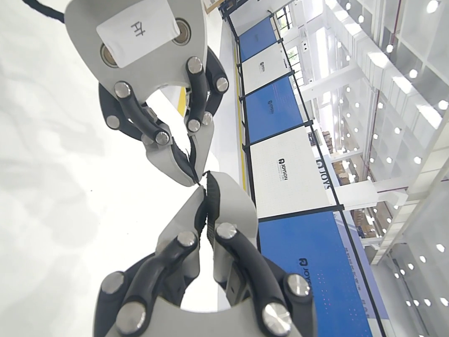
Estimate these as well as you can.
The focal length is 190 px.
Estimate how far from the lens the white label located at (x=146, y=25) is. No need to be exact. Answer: The depth is 0.10 m.
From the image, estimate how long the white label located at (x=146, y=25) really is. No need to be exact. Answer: I'd say 0.04 m.
